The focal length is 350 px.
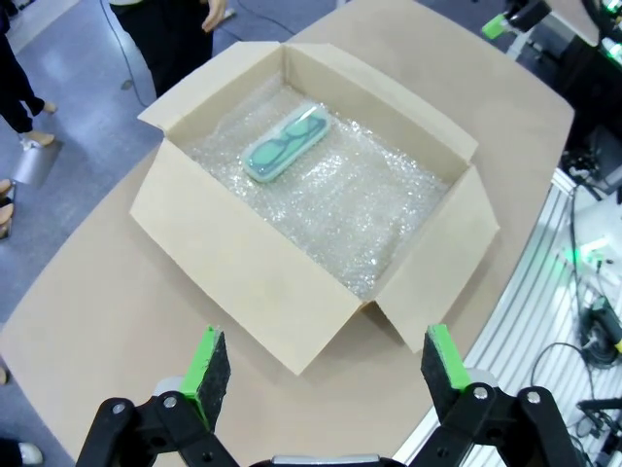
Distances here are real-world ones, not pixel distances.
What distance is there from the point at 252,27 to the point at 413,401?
219.7cm

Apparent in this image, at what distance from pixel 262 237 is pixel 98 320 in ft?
0.959

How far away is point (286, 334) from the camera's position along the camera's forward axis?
41.6 centimetres

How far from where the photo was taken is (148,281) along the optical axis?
479 millimetres

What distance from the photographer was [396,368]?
457mm

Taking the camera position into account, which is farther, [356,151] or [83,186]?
[83,186]

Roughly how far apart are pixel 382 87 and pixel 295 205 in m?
0.242

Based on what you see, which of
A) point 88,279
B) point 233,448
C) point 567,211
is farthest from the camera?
point 567,211

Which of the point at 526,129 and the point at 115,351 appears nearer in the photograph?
the point at 115,351

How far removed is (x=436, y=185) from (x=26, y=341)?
0.720 meters

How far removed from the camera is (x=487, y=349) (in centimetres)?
61.0

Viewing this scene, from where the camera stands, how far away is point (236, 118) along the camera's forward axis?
21.92 inches

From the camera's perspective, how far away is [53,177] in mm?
1498

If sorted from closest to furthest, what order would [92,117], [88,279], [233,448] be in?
1. [233,448]
2. [88,279]
3. [92,117]

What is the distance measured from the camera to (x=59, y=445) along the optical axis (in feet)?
3.487

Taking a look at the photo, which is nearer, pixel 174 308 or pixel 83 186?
pixel 174 308

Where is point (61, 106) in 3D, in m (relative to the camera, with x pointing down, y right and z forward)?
(-0.807, -1.519, 1.662)

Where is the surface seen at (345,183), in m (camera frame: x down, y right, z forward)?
(-0.085, 0.053, 0.534)

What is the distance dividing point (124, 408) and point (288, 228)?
16.62 inches

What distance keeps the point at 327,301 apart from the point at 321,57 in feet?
1.268

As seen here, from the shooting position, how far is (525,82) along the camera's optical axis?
0.671 m

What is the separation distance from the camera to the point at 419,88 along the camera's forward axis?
62.8 cm

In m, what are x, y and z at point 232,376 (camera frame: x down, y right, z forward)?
(0.184, -0.105, 0.443)
